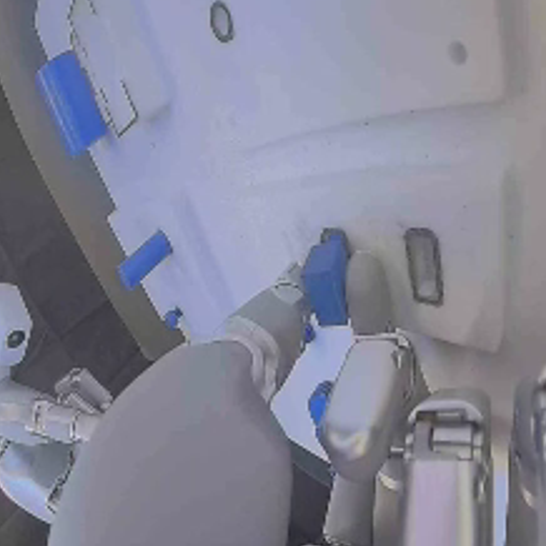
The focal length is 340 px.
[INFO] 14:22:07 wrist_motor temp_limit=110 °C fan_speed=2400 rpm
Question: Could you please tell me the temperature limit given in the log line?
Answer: 110 °C

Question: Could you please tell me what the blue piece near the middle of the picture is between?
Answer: The silver-grey robot fingers

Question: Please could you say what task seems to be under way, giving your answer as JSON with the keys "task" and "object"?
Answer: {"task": "placing or removing a piece at an opening in a pale panel", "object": "blue piece"}

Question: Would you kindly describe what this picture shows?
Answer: A silver-grey robot hand holds a blue piece against a pale panel with recessed openings, with other blue pieces nearby and part of another robot hand at the lower left.

Question: What's the camera's distance to pixel (123, 68)?
Answer: 15.7 cm

Question: Can you tell me which is farther away, the small blue peg near (321, 276) or pixel (389, 36)?
Answer: The small blue peg near (321, 276)

